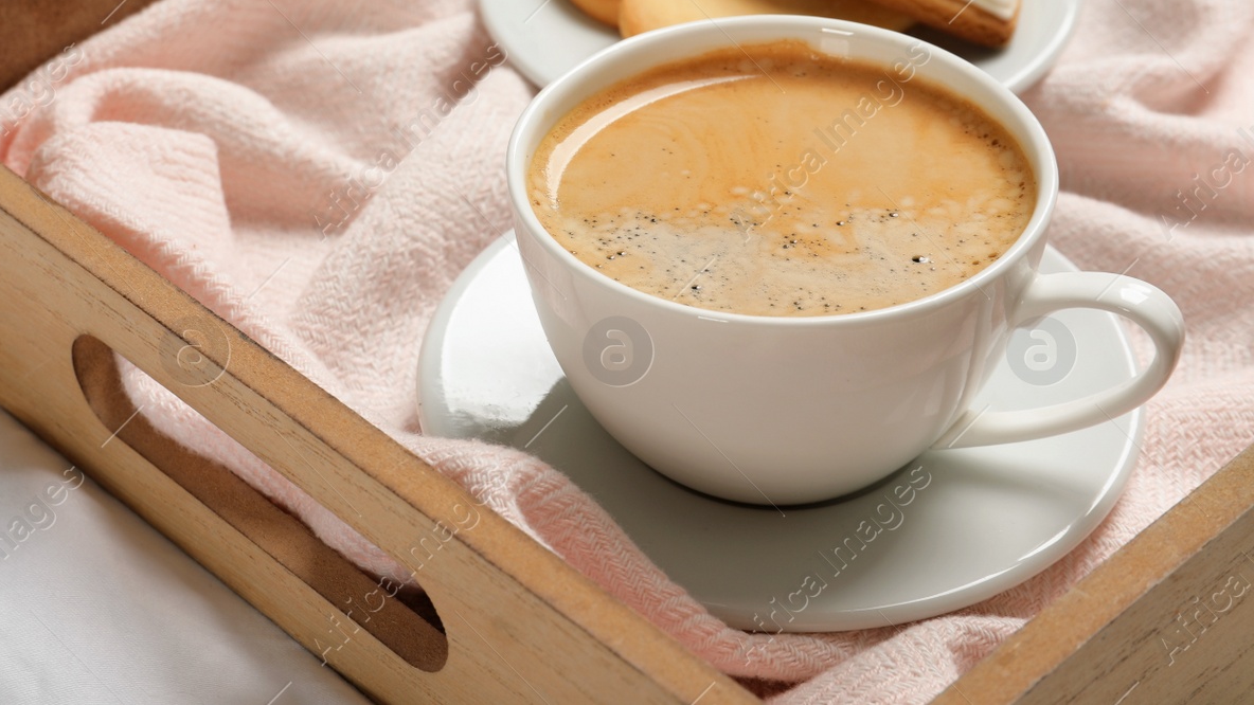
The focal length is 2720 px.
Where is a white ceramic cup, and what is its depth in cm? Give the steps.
Location: (827, 362)
Opposite edges: (533, 286), (1178, 351)
Size in the image = √((1178 - 533)² + (351 - 286)²) = 648 px
Real size ≈ 12.6 cm
Distance = focal length × real size / size in the image = 2720 × 12.6 / 648 = 52.9 cm
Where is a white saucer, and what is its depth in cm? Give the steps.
Location: (780, 549)
Opposite edges: (419, 408), (1095, 524)
Size in the image = √((1095 - 419)² + (524 - 408)²) = 686 px
Real size ≈ 13.9 cm
Distance = focal length × real size / size in the image = 2720 × 13.9 / 686 = 55.1 cm
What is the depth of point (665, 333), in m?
0.52
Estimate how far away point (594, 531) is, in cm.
54.1
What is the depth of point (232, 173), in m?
0.67
